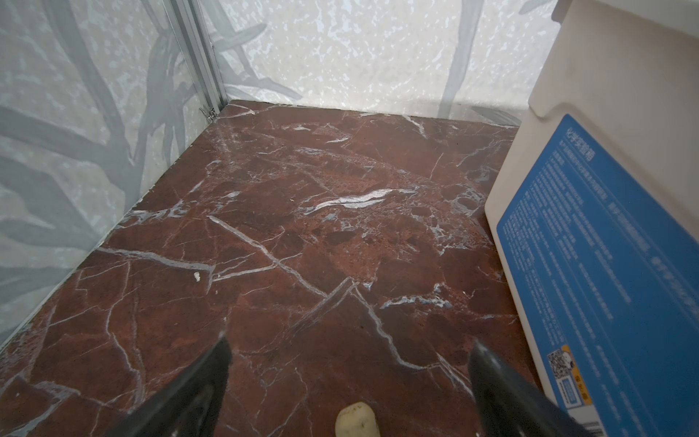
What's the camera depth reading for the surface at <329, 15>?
In this image, the depth of the surface at <329, 15> is roughly 34.2 cm.
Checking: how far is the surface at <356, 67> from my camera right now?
The camera is separated from the surface at <356, 67> by 38.2 cm.
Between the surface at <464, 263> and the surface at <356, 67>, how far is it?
Taking depth into account, the surface at <356, 67> and the surface at <464, 263> are 31.8 cm apart.
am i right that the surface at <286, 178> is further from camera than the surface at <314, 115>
nope
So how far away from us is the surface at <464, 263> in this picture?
Relative to the camera, the surface at <464, 263> sits at a depth of 21.5 cm.
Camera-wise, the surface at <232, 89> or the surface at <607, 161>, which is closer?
Looking at the surface at <232, 89> and the surface at <607, 161>, what sits nearer the lens is the surface at <607, 161>.
